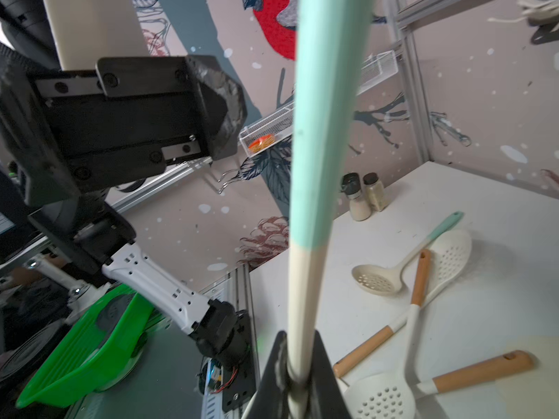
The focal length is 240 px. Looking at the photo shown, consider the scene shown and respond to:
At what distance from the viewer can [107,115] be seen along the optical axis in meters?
0.15

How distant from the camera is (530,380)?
0.29 m

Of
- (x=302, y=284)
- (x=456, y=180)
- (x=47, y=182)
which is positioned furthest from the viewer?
(x=456, y=180)

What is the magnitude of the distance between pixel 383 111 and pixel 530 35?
0.36 metres

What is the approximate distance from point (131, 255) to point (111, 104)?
1.246 feet

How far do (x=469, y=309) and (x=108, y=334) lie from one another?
3.410 feet

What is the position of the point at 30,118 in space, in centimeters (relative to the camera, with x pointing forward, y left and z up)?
(12.4, 12.2, 4.2)

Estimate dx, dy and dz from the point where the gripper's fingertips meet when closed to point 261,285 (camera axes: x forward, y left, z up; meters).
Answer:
(0.618, 0.057, -0.161)

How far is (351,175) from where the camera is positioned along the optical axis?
68.2cm

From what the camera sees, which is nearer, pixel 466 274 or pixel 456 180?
pixel 466 274

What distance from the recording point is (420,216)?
601 mm

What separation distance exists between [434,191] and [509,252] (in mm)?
259

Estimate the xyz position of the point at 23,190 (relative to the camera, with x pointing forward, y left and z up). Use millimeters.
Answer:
(140, 141, 10)

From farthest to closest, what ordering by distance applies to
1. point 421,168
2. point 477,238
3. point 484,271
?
point 421,168 > point 477,238 > point 484,271

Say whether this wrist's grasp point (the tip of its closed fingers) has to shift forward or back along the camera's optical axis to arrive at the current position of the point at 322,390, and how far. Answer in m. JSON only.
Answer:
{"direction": "back", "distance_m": 0.028}

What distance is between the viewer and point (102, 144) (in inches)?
5.97

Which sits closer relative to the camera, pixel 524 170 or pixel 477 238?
pixel 477 238

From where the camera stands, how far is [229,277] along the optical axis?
82.7cm

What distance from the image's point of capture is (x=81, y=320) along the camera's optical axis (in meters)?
0.87

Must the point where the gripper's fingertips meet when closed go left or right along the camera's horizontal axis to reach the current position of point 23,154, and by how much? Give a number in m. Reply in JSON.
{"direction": "left", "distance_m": 0.134}

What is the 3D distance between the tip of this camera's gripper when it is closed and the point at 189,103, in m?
0.16

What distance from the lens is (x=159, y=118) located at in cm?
16.4

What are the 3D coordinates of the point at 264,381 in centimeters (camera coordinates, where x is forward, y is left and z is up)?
(7.2, 0.4, -4.8)

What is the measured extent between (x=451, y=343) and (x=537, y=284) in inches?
6.73

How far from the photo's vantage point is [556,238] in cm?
39.5

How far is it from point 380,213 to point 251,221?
1.359 ft
